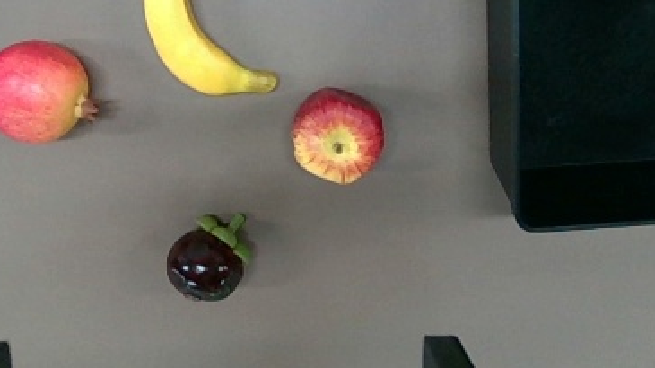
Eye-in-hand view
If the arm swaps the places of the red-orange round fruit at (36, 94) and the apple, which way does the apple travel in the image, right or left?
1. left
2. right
1.
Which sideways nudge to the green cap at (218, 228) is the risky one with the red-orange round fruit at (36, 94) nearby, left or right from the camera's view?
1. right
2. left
2.
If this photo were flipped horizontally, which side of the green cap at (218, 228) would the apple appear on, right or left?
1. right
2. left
2.
